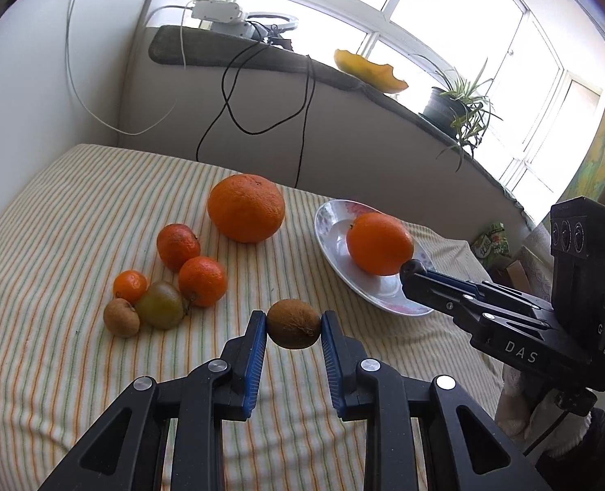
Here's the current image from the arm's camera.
- Is the camera more than 1 inch away from the point at (413, 398)?
A. No B. Yes
- B
- What's the camera's distance to the point at (177, 164)?
A. 23.3 inches B. 2.6 inches C. 5.4 inches D. 11.3 inches
- D
- Estimate the distance between the camera and the point at (411, 292).
A. 5.8 inches B. 3.1 inches
- A
- Is the point at (410, 100) located more distant from the camera compared to the point at (234, 64)?
A. Yes B. No
- A
- Distance from camera to the point at (465, 325): does it exceed 5.7 inches?
A. Yes B. No
- B
